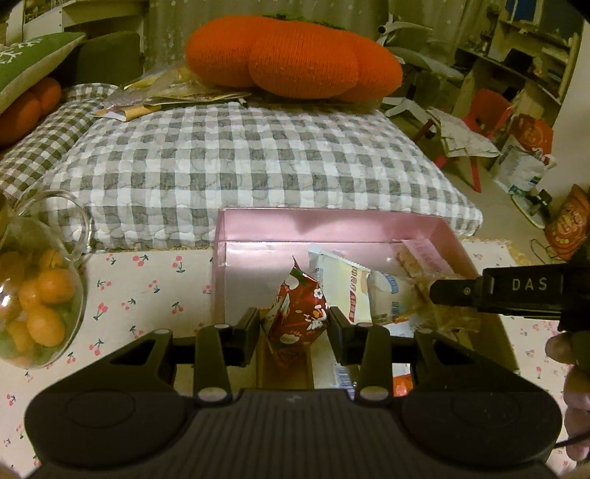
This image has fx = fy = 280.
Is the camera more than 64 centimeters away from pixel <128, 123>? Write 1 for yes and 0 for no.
0
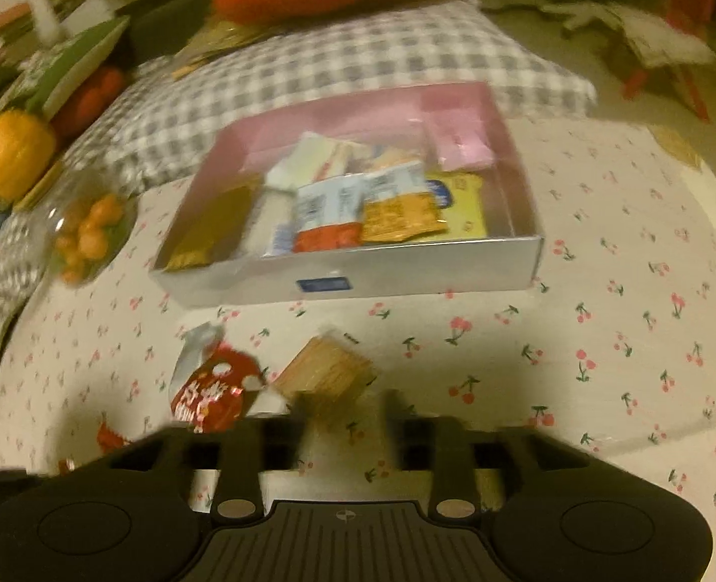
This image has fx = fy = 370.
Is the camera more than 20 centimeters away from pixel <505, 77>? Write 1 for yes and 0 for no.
1
